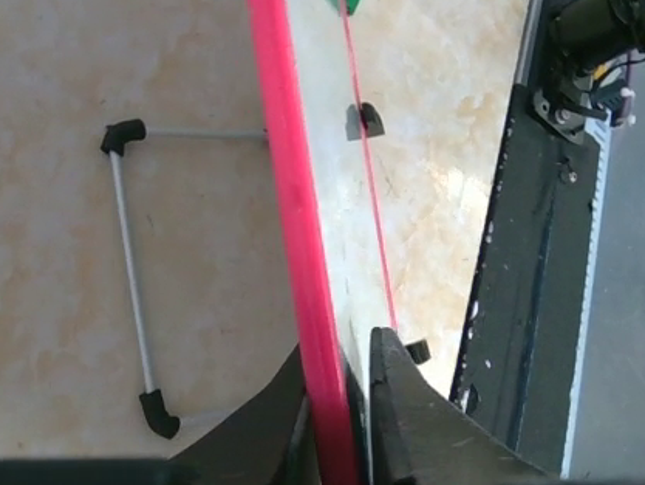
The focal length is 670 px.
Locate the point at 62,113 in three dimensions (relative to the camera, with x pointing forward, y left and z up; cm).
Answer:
(33.3, 12.7, 6.3)

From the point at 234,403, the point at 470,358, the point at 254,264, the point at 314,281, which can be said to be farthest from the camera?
the point at 470,358

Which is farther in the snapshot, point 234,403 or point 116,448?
point 234,403

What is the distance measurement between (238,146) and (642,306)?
41.9cm

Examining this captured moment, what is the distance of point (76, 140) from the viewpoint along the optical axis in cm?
33.5

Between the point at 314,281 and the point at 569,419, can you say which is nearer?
the point at 314,281

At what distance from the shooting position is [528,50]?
0.578 metres

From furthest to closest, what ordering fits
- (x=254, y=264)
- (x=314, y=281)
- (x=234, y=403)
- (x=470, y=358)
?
1. (x=470, y=358)
2. (x=254, y=264)
3. (x=234, y=403)
4. (x=314, y=281)

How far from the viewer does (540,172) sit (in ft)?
1.803

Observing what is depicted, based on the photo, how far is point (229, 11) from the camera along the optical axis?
404 mm

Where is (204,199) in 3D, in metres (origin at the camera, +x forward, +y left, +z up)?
(0.369, 0.064, 0.023)

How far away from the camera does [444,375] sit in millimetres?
449

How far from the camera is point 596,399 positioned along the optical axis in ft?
1.751

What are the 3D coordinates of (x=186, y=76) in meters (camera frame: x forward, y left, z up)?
(0.378, 0.075, 0.092)

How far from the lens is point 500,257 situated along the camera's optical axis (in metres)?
0.503

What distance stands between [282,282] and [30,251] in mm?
136

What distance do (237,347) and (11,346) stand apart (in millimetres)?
112

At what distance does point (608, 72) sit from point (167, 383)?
490mm

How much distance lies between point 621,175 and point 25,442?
0.549m

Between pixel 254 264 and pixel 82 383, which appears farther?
pixel 254 264

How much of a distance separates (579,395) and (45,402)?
1.309ft

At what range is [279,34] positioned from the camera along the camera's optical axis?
10.4cm

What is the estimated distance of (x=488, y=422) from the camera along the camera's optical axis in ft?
1.511
